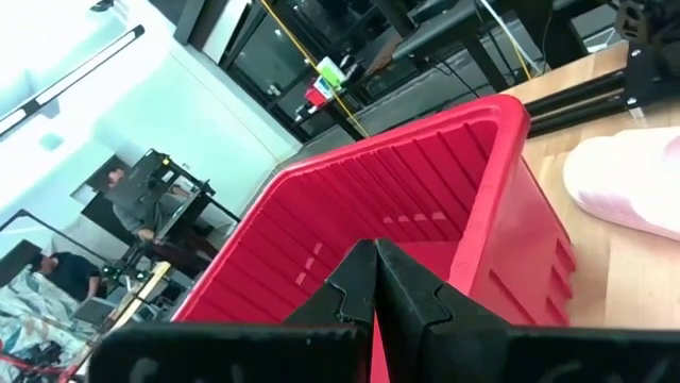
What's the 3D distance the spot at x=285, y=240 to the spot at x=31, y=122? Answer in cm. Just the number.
363.9
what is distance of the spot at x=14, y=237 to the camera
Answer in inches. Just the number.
114.3
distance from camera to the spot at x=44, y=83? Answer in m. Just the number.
3.051
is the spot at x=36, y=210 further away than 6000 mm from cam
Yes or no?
No
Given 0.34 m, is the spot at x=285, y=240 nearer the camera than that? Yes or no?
No
